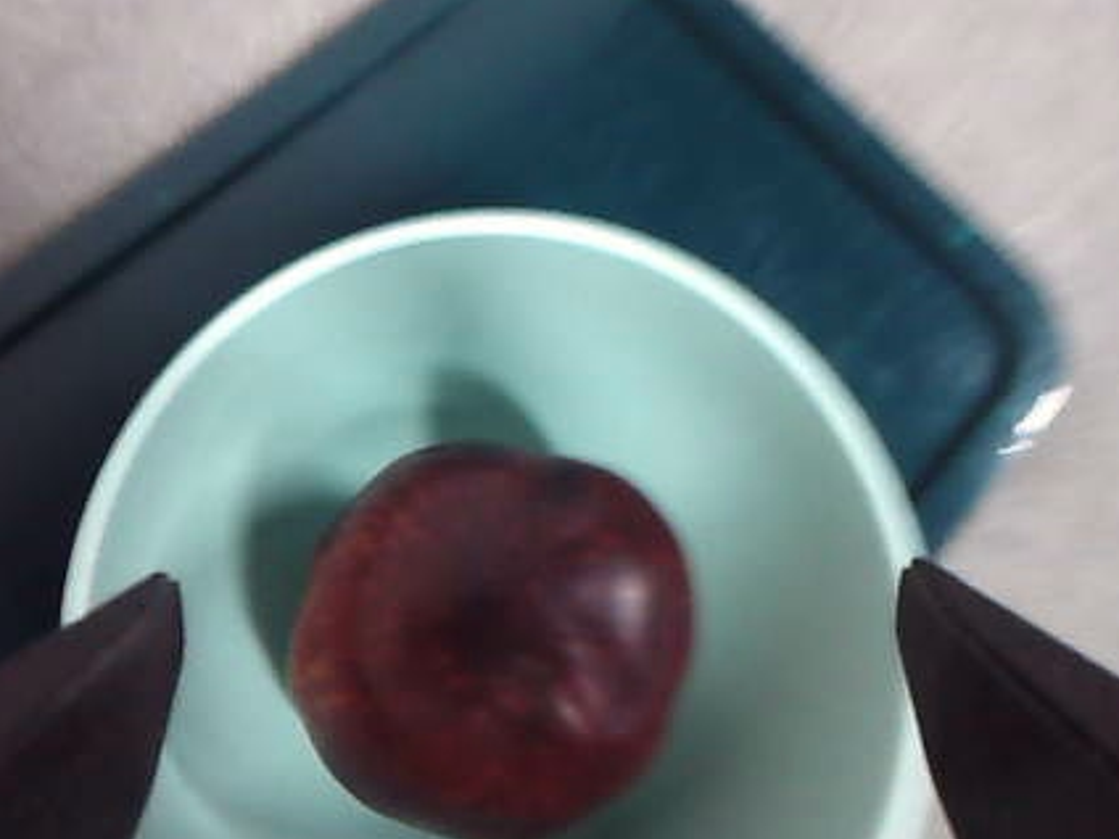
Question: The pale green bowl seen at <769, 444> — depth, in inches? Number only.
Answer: 8.2

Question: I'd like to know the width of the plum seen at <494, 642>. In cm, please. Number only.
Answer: 6.2

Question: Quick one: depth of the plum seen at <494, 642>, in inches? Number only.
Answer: 6.9

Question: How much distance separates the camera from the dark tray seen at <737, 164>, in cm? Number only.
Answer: 27.4

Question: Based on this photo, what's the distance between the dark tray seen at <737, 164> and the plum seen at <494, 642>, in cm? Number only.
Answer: 13.8

